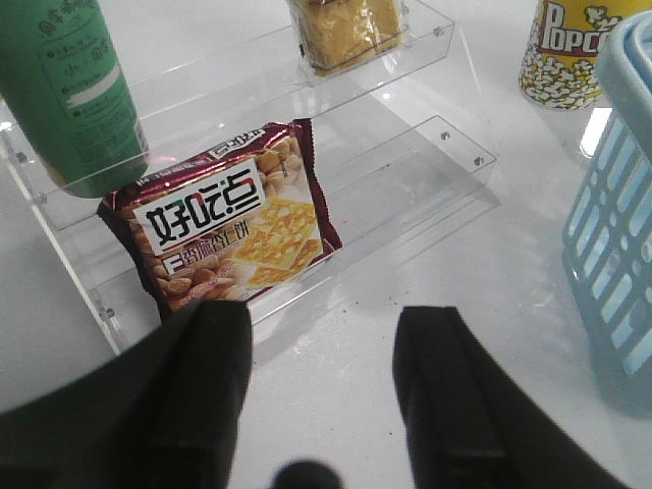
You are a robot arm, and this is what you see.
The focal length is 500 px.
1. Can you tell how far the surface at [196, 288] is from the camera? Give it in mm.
332
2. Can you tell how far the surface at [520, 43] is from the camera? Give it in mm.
620
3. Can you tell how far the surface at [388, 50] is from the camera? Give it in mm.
404
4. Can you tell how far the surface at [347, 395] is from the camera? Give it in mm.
343
